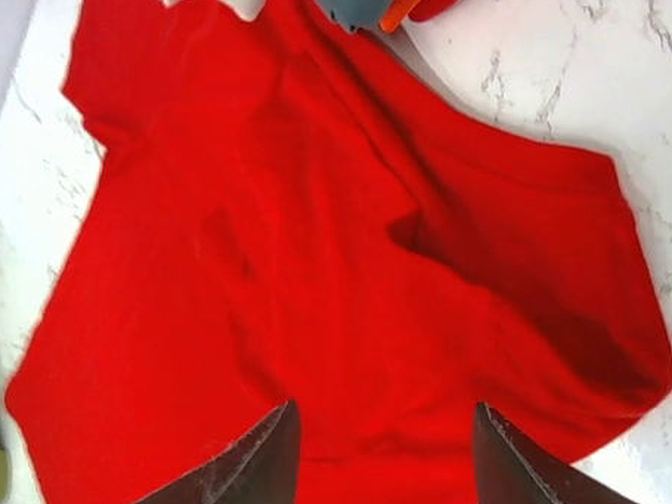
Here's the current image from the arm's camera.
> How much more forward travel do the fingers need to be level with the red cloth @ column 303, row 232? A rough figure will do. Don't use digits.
Seven inches
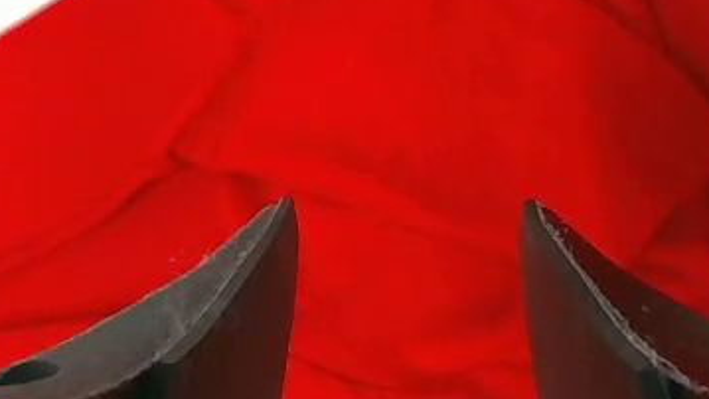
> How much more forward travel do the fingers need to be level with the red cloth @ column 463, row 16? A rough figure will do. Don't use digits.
Five inches
